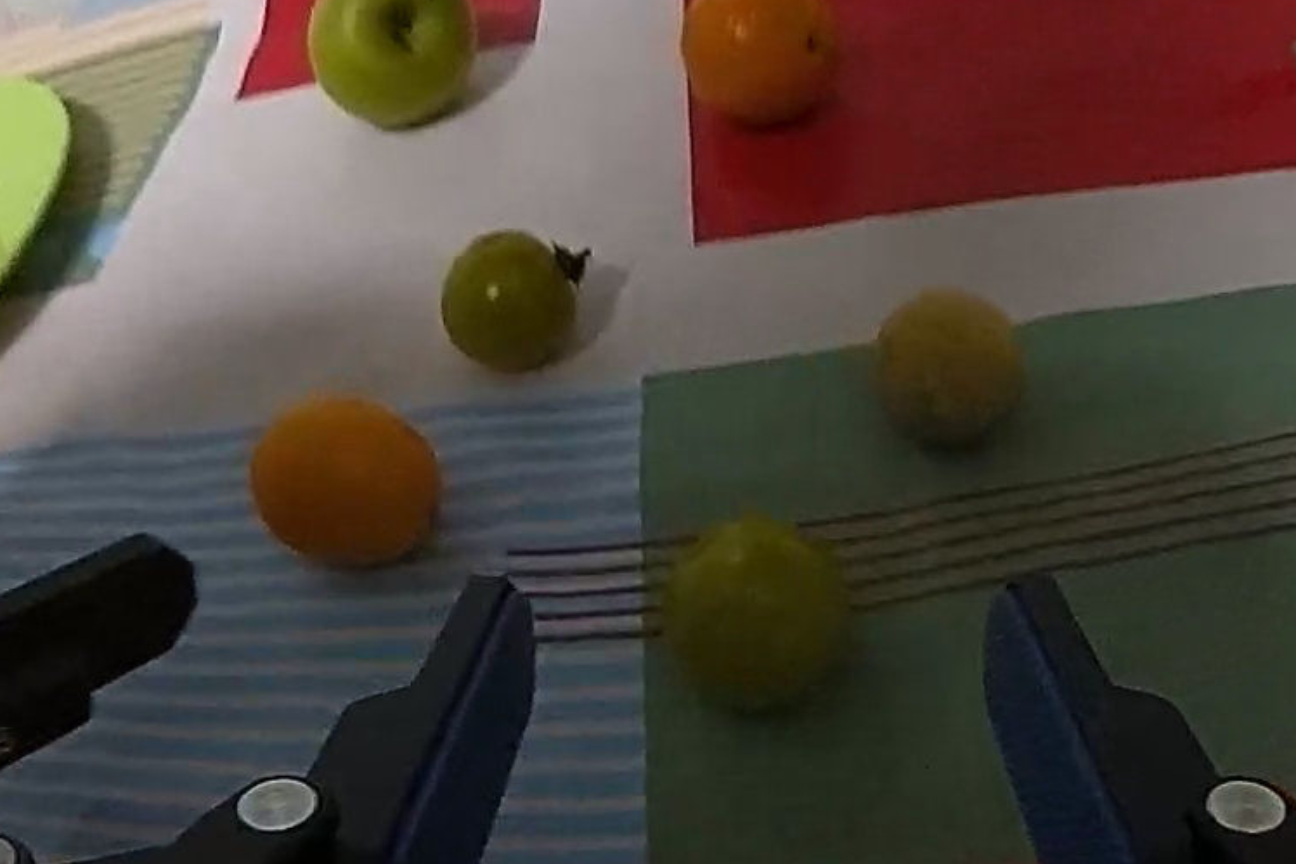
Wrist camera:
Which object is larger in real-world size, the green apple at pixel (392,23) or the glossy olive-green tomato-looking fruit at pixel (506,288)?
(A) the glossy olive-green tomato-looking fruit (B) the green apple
B

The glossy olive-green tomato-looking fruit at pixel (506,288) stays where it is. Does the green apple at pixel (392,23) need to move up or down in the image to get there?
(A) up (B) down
B

